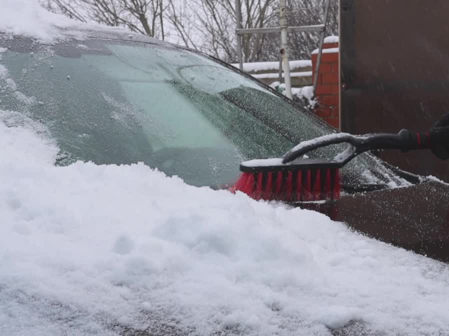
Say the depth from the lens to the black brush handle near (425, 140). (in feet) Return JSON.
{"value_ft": 6.0}
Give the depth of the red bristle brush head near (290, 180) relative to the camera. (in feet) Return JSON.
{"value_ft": 5.6}
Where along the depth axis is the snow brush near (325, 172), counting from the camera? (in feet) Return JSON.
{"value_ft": 5.7}
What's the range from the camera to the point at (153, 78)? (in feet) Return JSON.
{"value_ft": 6.3}
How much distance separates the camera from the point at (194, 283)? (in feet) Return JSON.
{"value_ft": 4.2}
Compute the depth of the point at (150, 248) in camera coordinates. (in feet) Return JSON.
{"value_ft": 4.3}
